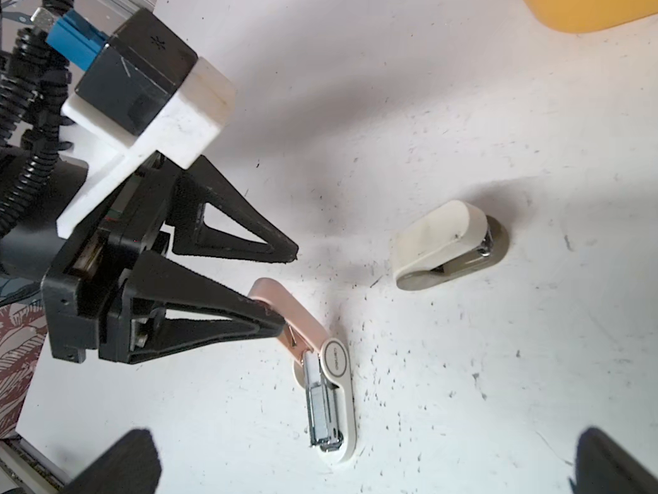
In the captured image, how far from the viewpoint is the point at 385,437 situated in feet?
0.836

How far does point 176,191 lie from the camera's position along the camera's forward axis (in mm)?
236

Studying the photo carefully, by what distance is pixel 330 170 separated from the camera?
1.126 feet

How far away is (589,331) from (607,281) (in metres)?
0.024

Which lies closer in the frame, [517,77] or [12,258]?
[12,258]

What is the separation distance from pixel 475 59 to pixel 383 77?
0.080m

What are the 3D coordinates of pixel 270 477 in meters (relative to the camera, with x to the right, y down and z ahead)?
(-0.038, 0.145, 0.309)

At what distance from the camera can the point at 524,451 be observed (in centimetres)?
20.2

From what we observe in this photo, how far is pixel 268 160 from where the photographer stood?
1.344ft

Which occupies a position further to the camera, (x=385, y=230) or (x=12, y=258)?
(x=385, y=230)

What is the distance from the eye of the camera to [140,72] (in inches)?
5.63

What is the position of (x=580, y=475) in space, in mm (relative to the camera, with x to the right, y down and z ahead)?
(55, 46, 92)

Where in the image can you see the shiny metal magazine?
[321, 410]

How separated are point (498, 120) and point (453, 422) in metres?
0.165

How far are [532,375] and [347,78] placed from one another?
0.262 m

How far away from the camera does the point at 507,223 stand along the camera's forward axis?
0.231 m

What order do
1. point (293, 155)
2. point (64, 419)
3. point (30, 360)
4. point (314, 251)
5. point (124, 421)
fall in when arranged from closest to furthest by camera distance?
point (314, 251) → point (293, 155) → point (124, 421) → point (64, 419) → point (30, 360)

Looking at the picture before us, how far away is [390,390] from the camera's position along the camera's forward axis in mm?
259
